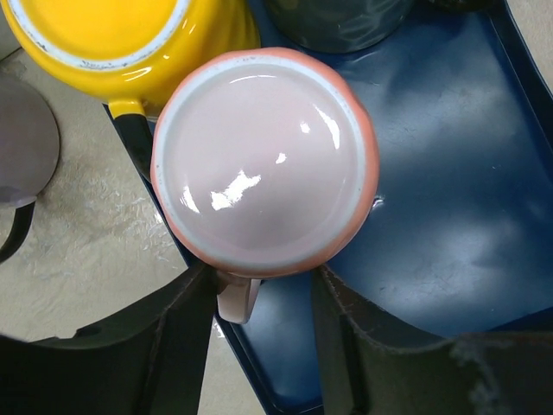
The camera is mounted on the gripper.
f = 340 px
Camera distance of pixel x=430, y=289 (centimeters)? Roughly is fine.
20 centimeters
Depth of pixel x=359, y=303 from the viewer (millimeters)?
93 millimeters
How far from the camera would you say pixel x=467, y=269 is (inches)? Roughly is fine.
8 inches
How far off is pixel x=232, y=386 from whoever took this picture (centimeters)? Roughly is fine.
22 centimeters
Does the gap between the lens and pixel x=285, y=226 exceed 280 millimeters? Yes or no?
no
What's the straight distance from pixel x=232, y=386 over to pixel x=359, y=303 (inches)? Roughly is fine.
6 inches
